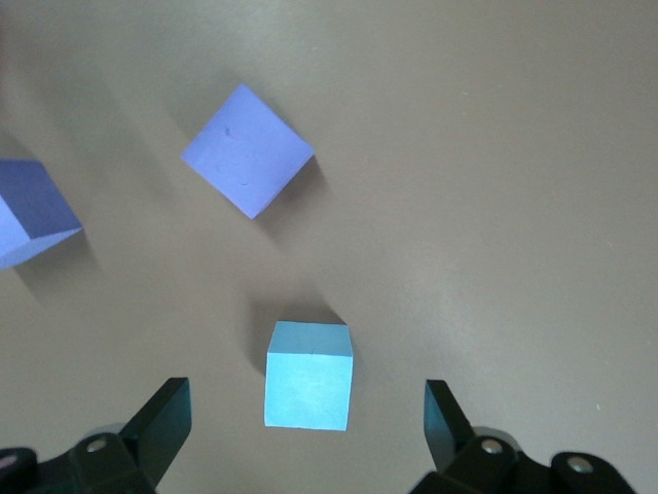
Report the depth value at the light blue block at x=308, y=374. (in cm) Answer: Around 27.9 cm.
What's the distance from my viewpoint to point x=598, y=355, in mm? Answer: Around 348 mm.
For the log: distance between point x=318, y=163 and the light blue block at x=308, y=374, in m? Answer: Around 0.157 m.
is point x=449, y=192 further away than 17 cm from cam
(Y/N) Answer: Y.
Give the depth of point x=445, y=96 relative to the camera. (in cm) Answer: Around 30.3 cm.
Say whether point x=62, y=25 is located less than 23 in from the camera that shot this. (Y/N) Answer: Y.
